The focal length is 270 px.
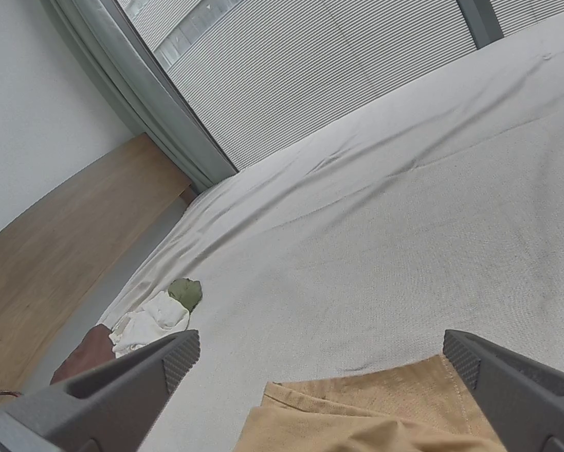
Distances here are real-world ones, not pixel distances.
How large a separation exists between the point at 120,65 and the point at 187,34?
36.9cm

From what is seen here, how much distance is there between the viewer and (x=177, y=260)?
0.81 metres

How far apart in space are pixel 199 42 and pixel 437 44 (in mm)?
1099

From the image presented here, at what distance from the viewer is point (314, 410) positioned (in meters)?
0.20

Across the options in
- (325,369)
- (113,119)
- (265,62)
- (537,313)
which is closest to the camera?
(537,313)

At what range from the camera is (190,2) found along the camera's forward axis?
1.00 metres

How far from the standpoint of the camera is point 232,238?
2.172 feet

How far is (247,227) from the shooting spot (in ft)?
2.16

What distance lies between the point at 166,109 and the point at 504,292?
143.3cm

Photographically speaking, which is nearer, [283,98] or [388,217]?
[388,217]

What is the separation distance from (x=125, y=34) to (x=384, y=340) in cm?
166.9

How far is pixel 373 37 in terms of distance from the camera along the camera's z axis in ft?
2.93

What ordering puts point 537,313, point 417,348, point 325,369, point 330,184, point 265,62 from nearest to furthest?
point 537,313 → point 417,348 → point 325,369 → point 330,184 → point 265,62

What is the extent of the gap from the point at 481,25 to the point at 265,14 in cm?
90.1

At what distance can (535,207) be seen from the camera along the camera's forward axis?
0.20 metres

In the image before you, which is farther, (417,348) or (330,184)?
(330,184)

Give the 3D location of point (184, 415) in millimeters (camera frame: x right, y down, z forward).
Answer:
(-137, 254, 314)

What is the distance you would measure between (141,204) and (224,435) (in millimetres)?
1180

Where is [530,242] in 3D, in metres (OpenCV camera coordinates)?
(0.227, 0.021, 0.182)

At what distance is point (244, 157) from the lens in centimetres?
140.8

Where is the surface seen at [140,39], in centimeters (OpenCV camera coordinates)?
(-80.2, -96.8, 116.3)

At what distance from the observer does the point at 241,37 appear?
1.04 meters

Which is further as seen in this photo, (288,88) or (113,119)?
(113,119)
